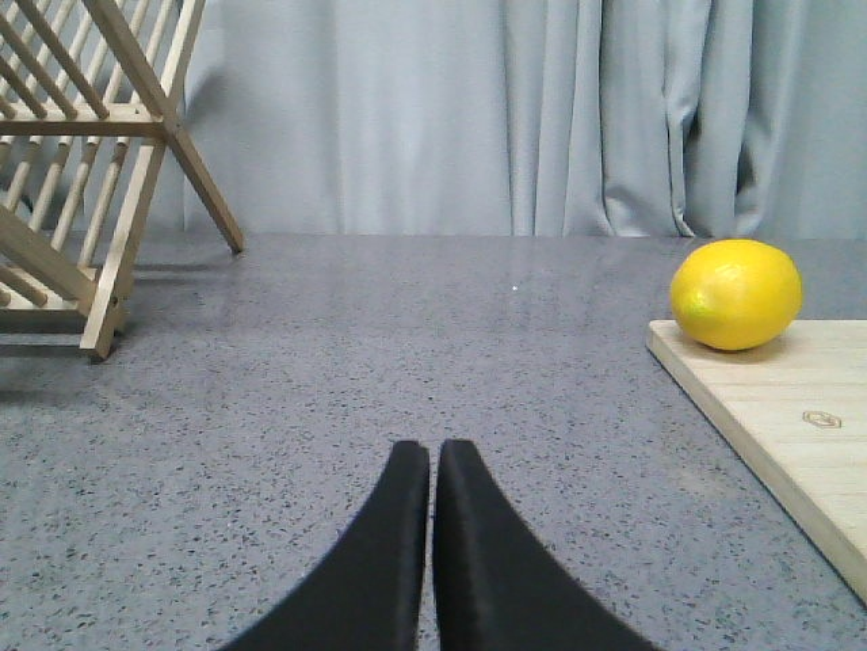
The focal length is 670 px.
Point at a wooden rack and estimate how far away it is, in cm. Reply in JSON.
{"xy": [86, 95], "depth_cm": 47.0}
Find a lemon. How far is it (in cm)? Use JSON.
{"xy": [736, 288], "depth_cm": 36.9}
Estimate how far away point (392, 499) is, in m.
0.09
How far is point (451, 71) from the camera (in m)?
0.71
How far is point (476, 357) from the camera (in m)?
0.44
